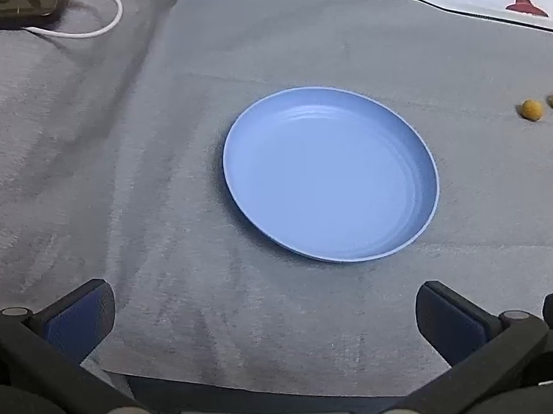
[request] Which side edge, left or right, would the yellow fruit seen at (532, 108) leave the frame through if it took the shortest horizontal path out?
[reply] right
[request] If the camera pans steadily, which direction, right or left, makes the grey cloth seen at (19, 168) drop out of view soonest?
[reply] right
